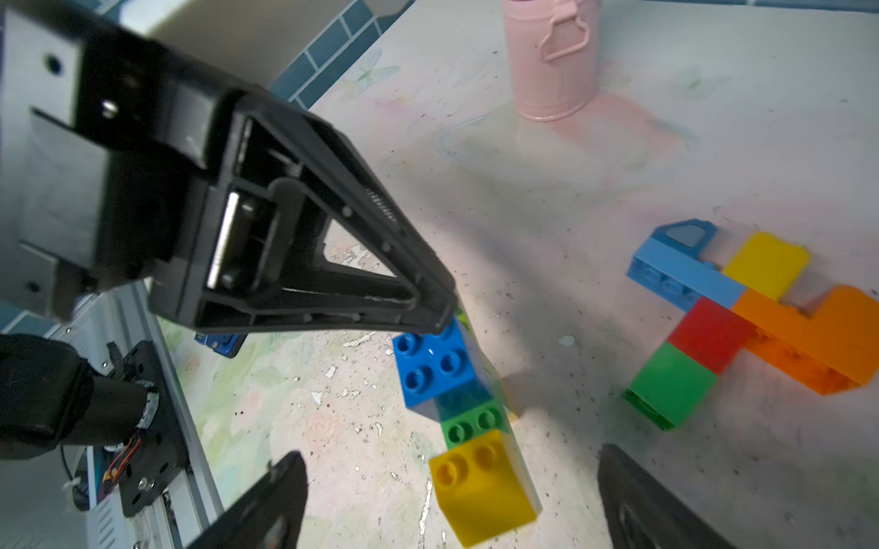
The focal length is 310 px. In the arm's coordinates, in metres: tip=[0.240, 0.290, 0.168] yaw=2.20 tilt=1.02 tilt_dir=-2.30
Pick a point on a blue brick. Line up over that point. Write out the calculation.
Blue brick: at (432, 362)
Where the gripper would land: (466, 463)
Offset right in the picture ≈ -0.010 m
Offset up in the picture ≈ 0.033 m
Picture right, in the arm's axes = (cos(yaw), sin(yaw)) = (cos(2.20), sin(2.20)) = (-0.589, 0.808)
Picture up, in the arm's axes = (-sin(yaw), cos(yaw)) = (-0.808, -0.589)
Move = offset right · picture right + offset up · picture up = -0.010 · (-0.589, 0.808) + 0.033 · (-0.808, -0.589) = (-0.021, -0.028) m
New position = tip + move = (0.240, 0.290) + (-0.021, -0.028) = (0.219, 0.262) m
Distance to move = √((-0.021)² + (-0.028)²) = 0.035 m
Already lined up (within 0.02 m)? 0.035 ≥ 0.02, so no
